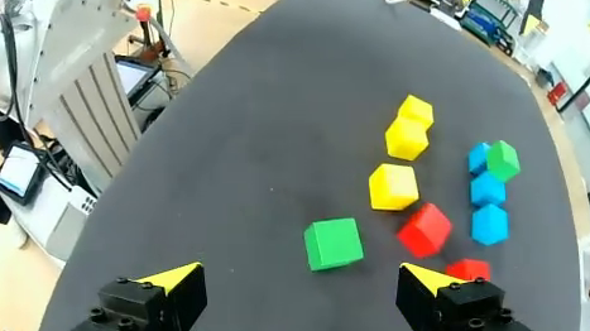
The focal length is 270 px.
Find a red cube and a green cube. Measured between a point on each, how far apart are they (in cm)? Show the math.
Red cube: at (427, 228), depth ≈ 19.5 cm
Green cube: at (332, 240), depth ≈ 17.1 cm
Gap across the image ≈ 7.8 cm
Depth gap = 19.5 − 17.1 = 2.4 cm
Distance = √(gap across the image² + depth gap²) = √(7.8² + 2.4²) = 8.2 cm
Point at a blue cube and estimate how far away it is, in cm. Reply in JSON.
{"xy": [489, 221], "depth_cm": 22.1}
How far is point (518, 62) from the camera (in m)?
3.16
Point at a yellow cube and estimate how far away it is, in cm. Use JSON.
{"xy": [394, 186], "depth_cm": 20.7}
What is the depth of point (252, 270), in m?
0.18
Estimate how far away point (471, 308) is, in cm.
6.3
